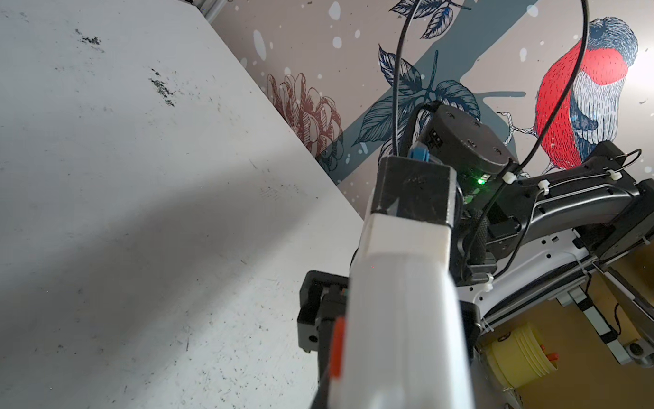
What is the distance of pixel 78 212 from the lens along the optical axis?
33.1cm

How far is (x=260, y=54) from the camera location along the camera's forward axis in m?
0.807

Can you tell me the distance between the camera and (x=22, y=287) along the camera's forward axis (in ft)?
0.900

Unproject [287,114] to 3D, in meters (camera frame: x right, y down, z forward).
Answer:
(-0.093, -0.216, 0.831)

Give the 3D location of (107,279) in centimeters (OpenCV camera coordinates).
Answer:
(-18.7, 6.1, 31.6)

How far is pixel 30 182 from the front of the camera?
318 millimetres

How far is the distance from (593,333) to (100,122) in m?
1.110

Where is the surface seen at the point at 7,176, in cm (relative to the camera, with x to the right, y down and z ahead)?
(-26.0, -2.3, 30.9)

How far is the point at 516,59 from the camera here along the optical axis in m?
0.604

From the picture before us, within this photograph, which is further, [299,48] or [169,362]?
[299,48]

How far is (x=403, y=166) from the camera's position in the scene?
109mm

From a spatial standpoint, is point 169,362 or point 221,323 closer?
point 169,362

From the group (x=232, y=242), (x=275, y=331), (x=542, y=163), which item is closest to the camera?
(x=275, y=331)

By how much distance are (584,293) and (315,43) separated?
2.778ft

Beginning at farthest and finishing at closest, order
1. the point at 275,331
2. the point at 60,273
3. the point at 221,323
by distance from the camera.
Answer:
1. the point at 275,331
2. the point at 221,323
3. the point at 60,273

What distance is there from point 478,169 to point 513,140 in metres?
0.585

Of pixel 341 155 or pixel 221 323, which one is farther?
pixel 341 155

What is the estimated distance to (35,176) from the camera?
1.064 feet

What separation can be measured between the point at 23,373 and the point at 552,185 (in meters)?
0.450

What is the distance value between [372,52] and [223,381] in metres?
0.642

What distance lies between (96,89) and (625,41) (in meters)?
0.870

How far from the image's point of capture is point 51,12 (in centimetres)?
44.5

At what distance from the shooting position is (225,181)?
50.0 cm
